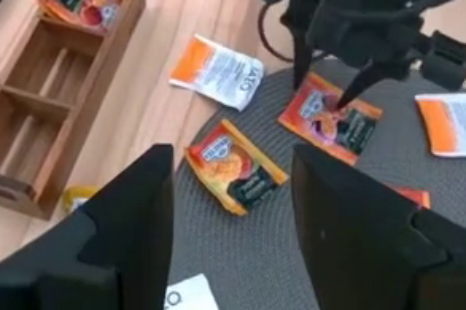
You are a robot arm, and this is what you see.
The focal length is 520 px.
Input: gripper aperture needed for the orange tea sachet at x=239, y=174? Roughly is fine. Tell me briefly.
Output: It's about 69 mm across.
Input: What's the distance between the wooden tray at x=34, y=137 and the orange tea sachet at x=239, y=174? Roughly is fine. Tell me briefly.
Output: My estimate is 181 mm.
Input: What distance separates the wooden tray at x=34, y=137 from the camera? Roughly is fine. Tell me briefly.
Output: Maybe 451 mm.
